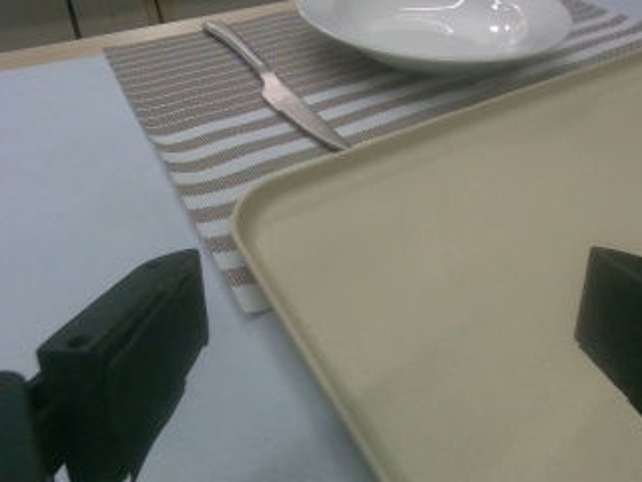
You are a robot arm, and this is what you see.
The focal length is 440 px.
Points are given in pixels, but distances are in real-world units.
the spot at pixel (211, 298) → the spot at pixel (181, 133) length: 12.8 cm
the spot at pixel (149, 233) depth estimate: 20.9 cm
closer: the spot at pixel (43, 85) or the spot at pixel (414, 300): the spot at pixel (414, 300)
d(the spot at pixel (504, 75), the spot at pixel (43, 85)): 33.4 cm
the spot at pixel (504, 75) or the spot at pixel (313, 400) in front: the spot at pixel (313, 400)
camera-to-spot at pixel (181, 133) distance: 26.9 cm
